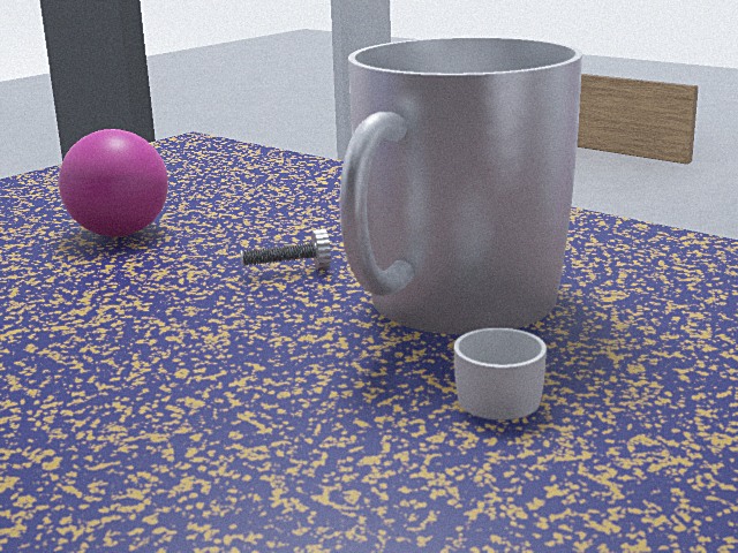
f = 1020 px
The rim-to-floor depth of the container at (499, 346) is 0.016 m.
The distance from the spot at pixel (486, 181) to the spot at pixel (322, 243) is 0.117 m.
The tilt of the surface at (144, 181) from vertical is 12°.
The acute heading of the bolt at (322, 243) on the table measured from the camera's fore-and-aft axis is 76°.
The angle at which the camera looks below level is 21°.
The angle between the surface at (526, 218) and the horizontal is 87°.
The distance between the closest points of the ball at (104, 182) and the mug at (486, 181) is 0.132 m.
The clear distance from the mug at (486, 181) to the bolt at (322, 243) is 0.026 m.
